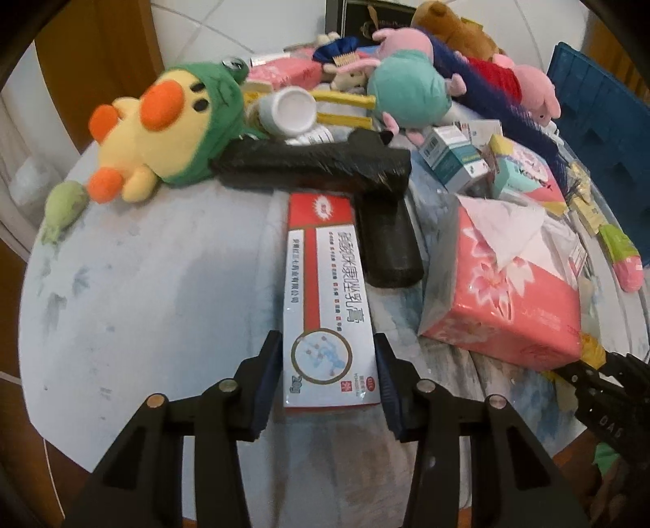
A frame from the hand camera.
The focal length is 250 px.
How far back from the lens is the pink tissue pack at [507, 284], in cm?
10cm
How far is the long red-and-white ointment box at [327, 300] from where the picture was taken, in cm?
12cm
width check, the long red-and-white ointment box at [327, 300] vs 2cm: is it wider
Yes
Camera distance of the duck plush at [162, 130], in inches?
6in
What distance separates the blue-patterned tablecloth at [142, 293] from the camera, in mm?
153mm
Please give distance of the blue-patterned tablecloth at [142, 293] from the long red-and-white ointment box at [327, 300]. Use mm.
143mm
